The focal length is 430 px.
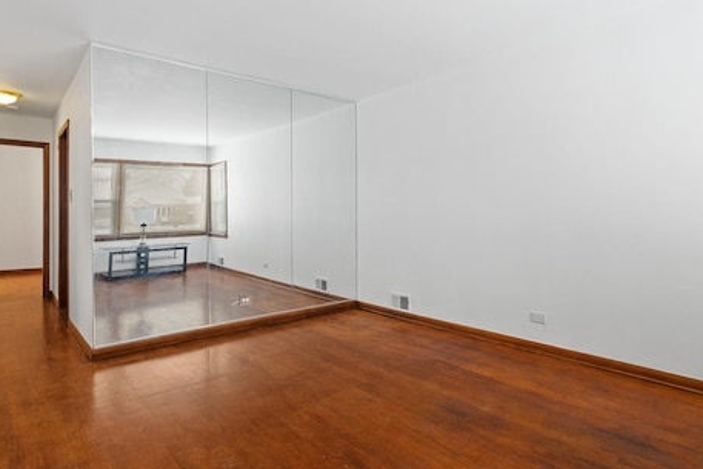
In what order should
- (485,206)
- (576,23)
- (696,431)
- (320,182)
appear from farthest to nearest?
(320,182), (485,206), (576,23), (696,431)

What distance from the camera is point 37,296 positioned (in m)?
6.17

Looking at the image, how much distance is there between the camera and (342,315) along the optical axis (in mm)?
5039

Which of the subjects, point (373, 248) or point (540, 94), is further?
point (373, 248)

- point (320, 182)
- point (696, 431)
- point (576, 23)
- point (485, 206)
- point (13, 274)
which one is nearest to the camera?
point (696, 431)

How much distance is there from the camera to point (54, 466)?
2060 mm

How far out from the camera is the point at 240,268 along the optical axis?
455 cm

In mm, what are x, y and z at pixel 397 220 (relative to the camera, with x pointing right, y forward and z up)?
(529, 4909, 169)

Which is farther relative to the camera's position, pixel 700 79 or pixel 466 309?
pixel 466 309

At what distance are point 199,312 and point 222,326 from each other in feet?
0.85

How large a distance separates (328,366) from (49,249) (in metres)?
4.83

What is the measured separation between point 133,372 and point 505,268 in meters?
3.19

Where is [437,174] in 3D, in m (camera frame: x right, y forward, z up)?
(0.90, 4.45, 0.63)

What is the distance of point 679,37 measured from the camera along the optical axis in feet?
9.37

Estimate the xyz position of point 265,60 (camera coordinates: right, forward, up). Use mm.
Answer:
(-803, 3906, 1626)

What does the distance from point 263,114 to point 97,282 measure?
2.37 m

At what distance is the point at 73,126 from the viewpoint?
4242 mm

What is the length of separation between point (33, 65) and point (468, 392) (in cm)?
470

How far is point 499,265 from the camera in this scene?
3.96 m

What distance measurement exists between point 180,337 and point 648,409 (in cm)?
359

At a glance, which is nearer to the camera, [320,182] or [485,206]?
[485,206]

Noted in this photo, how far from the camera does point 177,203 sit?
4073 millimetres

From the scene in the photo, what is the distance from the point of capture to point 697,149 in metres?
2.83
